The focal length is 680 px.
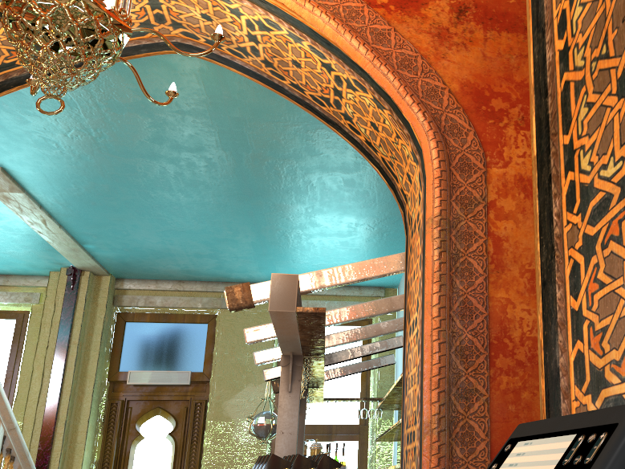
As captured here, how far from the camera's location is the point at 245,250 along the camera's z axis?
10.2 m

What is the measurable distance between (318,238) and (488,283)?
5.88 metres

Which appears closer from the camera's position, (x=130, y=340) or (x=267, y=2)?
(x=267, y=2)

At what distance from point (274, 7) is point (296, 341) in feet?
8.24

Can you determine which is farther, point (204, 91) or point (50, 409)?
point (50, 409)

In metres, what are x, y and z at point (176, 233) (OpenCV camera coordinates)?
(-1.71, 0.00, 9.71)

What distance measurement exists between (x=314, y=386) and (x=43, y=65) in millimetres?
5736

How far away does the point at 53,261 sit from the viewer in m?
11.2

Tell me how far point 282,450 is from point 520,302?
2.96 meters

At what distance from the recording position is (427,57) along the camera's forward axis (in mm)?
4301

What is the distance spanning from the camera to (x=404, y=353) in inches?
185

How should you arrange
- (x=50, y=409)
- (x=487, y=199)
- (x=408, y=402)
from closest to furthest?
1. (x=487, y=199)
2. (x=408, y=402)
3. (x=50, y=409)

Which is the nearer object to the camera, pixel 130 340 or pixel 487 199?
pixel 487 199

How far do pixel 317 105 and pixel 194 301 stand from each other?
7.06 meters

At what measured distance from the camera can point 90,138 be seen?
7268 millimetres

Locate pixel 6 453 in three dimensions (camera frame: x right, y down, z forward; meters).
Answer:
(-3.02, 2.27, 7.88)

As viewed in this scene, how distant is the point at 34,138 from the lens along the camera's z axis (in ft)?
24.2

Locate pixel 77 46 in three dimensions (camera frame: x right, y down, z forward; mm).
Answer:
(-924, -753, 3129)

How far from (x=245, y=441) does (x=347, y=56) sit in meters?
8.04

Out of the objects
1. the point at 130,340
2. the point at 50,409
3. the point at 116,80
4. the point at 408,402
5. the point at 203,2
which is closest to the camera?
the point at 408,402

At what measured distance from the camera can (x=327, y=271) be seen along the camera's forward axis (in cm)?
513

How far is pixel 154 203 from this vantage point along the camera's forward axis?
875 centimetres

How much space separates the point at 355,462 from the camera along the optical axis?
36.0 feet
